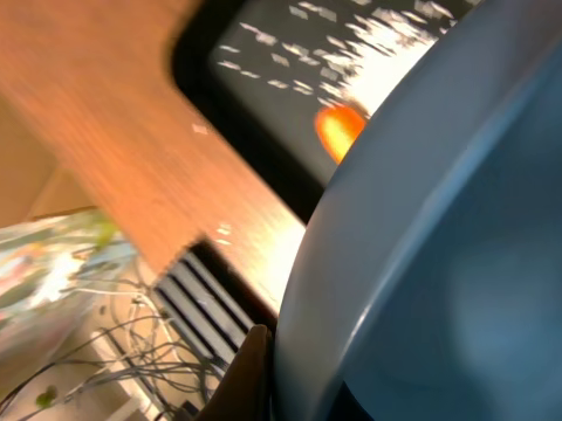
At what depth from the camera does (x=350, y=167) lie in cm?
7.1

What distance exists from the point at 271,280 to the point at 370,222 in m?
0.252

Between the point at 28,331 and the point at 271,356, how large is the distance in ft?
4.894

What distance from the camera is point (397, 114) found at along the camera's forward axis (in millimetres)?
66

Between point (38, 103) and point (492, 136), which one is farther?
point (38, 103)

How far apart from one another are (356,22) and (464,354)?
209mm

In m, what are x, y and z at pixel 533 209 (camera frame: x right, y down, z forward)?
(0.080, 0.000, 0.119)

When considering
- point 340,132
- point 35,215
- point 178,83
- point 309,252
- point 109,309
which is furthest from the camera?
point 109,309

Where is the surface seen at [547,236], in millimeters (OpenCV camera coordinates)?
(90, 9, 127)

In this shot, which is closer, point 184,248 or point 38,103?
point 184,248

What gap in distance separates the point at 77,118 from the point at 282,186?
0.213 metres

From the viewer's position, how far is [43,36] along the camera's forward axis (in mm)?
350

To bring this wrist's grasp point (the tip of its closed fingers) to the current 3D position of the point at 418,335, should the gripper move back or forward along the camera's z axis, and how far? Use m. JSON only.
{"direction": "forward", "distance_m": 0.026}

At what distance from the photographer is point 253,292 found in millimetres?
313

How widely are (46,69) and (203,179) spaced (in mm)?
195

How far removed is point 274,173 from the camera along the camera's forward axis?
0.285 m

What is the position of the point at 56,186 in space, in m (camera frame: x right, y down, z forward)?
(-0.445, -0.048, 0.752)

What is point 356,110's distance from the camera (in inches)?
10.02

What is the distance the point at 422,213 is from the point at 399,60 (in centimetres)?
21.7

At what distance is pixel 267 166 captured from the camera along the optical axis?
28.6cm

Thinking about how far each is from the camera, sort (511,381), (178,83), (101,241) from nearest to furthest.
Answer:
1. (511,381)
2. (178,83)
3. (101,241)

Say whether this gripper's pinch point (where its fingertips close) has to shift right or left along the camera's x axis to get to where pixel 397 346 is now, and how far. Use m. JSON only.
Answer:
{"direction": "right", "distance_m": 0.037}

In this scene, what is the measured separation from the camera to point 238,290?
315 mm

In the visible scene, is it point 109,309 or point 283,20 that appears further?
point 109,309

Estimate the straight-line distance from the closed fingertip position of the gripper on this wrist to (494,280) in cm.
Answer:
8.1

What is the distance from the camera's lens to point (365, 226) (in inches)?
2.40

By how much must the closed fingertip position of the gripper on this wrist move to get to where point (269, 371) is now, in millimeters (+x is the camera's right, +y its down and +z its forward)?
(-2, -2, -19)
